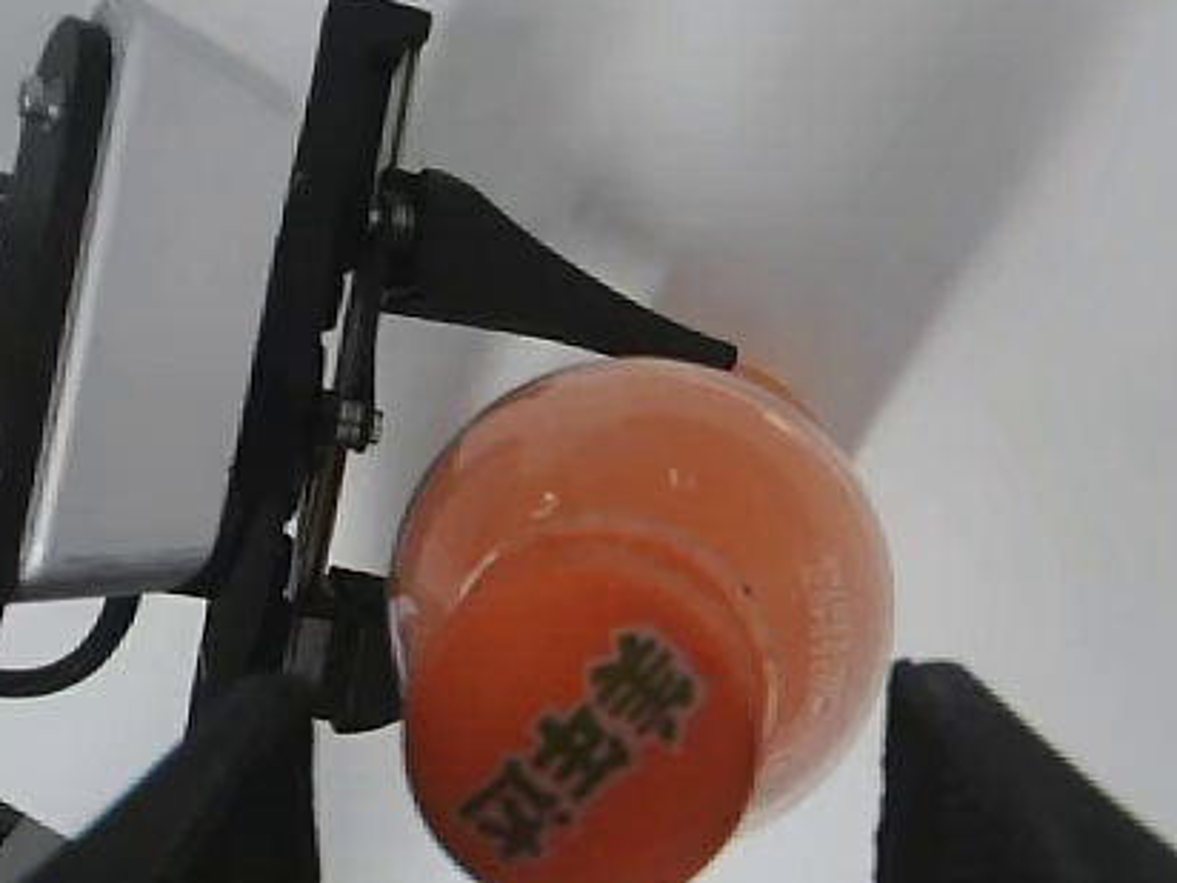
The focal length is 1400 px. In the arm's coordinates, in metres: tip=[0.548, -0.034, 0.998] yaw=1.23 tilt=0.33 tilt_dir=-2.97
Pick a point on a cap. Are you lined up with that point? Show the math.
Cap: at (604, 735)
Going straight down, the gripper lands at: (601, 779)
Offset right in the image ≈ 0.001 m
Offset up in the image ≈ 0.008 m
Image right, in the arm's axes = (cos(yaw), sin(yaw)) = (cos(1.23), sin(1.23)) = (0.334, 0.942)
Image up, in the arm's axes = (-sin(yaw), cos(yaw)) = (-0.942, 0.334)
Move = offset right × image right + offset up × image up = 0.001 × (0.334, 0.942) + 0.008 × (-0.942, 0.334) = (-0.007, 0.004) m
New position = tip + move = (0.548, -0.034) + (-0.007, 0.004) = (0.541, -0.030) m
Distance to move = √((-0.007)² + 0.004²) = 0.008 m
Lined up (within 0.02 m)? 0.008 < 0.02, so yes
